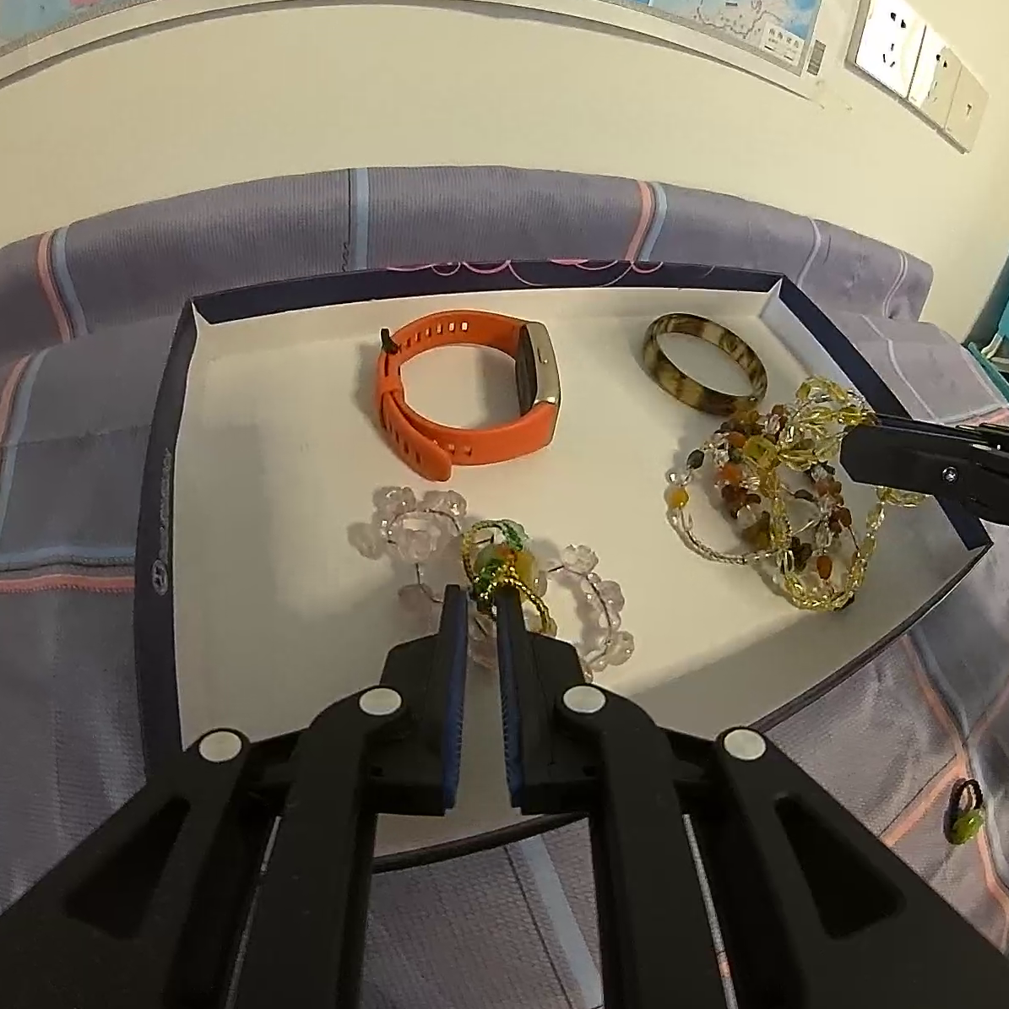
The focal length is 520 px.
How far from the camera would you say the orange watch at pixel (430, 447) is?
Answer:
About 6.1 in.
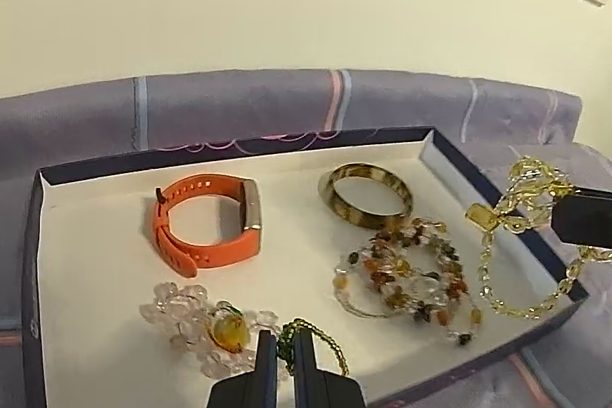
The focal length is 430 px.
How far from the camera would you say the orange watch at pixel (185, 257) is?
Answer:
About 8.7 in.
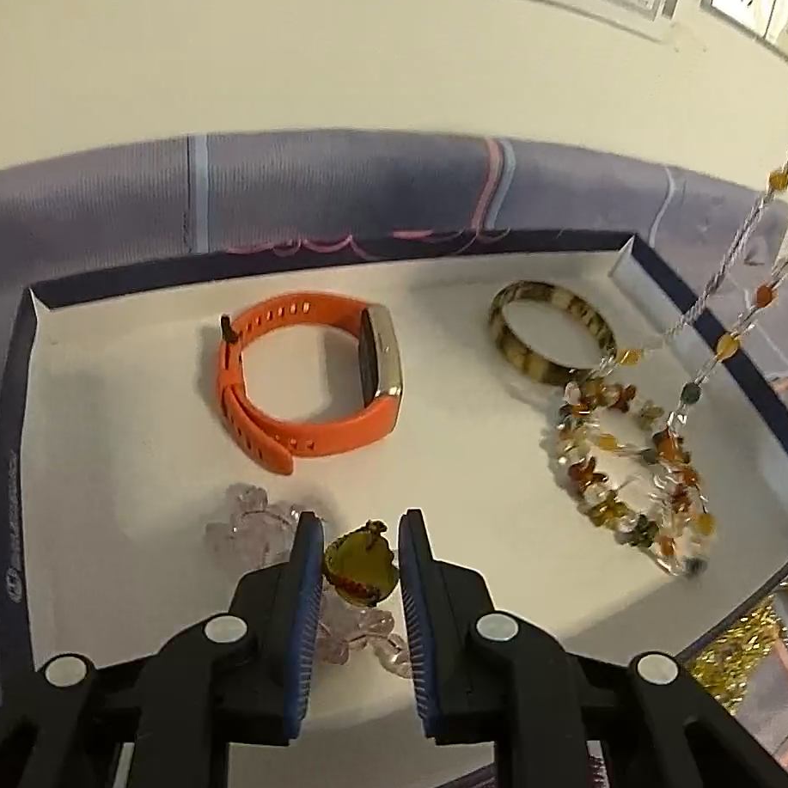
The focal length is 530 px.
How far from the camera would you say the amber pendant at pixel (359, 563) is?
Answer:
About 5.0 in.
